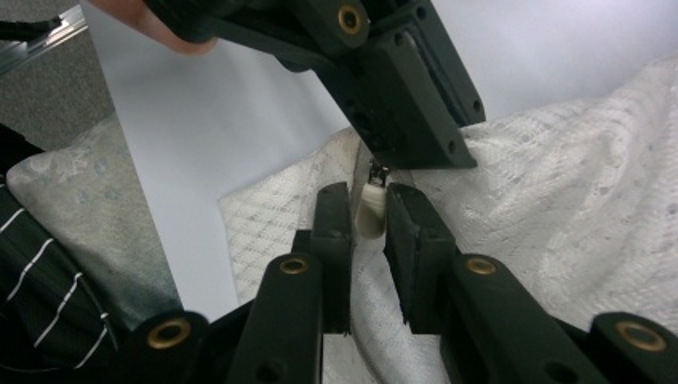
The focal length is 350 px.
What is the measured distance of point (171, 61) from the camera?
17.4cm

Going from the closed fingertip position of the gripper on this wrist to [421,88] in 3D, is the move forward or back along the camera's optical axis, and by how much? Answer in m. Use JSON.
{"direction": "back", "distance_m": 0.038}

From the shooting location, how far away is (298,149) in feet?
0.494

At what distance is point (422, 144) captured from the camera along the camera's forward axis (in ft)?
0.267

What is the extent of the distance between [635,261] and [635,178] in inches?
1.09

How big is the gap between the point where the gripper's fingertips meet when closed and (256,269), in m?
0.057

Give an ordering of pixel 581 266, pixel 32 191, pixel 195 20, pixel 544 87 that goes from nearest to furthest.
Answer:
pixel 195 20 < pixel 581 266 < pixel 544 87 < pixel 32 191

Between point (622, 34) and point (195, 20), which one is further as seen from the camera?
point (622, 34)

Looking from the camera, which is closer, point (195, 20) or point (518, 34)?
point (195, 20)

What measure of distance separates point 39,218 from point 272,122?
0.183 m

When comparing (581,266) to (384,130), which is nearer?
(384,130)

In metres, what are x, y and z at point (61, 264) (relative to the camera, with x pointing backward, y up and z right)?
(-0.207, -0.044, -0.166)

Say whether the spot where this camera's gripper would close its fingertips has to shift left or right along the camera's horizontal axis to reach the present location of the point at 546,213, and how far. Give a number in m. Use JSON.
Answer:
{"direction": "right", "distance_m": 0.061}

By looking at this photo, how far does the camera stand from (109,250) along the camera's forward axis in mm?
220

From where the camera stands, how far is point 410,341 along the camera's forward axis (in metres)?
0.120

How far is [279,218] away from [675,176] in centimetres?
14.0

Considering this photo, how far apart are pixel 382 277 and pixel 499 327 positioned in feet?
0.251

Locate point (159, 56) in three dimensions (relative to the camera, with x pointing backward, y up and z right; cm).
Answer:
(-17.7, 6.9, -9.2)

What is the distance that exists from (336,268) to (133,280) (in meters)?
0.214

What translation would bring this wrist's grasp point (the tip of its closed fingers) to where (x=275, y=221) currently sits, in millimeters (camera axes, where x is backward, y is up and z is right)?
(-32, -6, -35)

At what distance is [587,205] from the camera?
11.5 cm

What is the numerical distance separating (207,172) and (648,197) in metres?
0.168

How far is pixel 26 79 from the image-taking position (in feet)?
2.787

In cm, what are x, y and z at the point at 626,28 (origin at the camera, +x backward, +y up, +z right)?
(-13.8, 6.5, 11.5)

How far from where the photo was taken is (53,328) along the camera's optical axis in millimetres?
215

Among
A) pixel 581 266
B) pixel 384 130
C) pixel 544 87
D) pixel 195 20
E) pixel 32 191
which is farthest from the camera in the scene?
pixel 32 191

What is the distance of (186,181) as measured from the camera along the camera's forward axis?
6.19 inches
